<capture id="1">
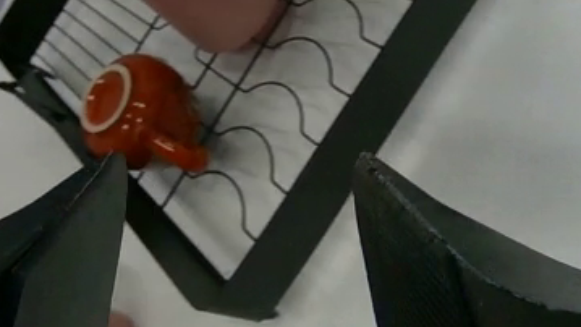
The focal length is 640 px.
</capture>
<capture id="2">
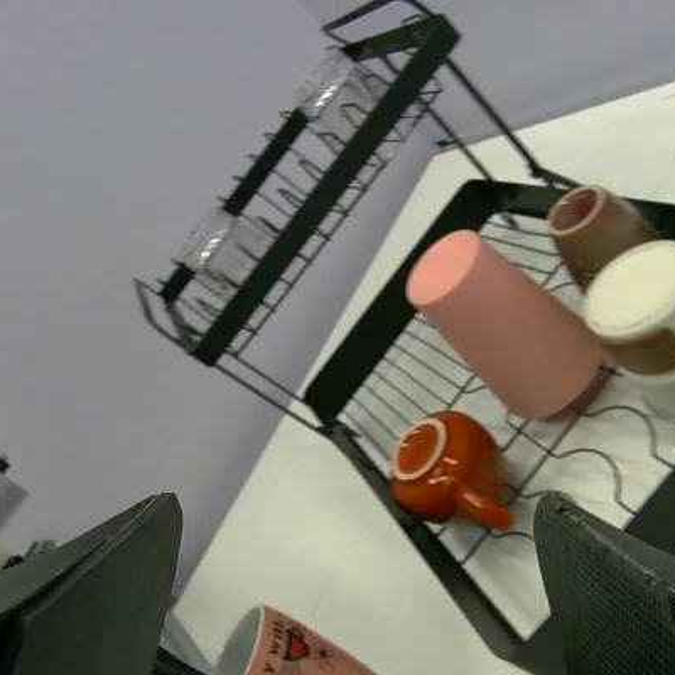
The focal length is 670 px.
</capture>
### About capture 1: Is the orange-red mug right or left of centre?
left

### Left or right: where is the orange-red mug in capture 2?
right

